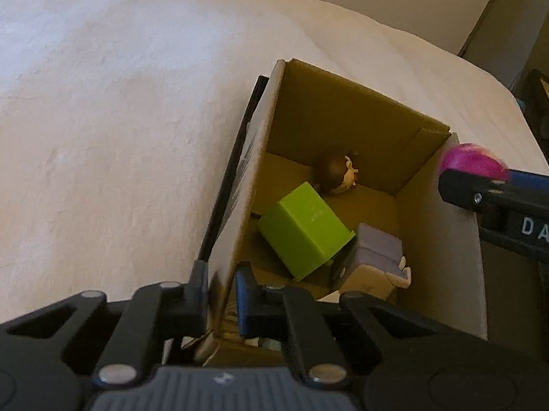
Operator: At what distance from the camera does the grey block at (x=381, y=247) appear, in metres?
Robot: Around 0.213 m.
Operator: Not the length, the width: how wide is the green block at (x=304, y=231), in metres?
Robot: Best guess: 0.044 m.
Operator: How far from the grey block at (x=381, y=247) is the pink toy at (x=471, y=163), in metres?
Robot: They're about 0.082 m apart.
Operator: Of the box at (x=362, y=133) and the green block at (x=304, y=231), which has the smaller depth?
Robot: The green block sits closer.
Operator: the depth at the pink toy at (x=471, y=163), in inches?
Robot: I'd estimate 6.2 in.
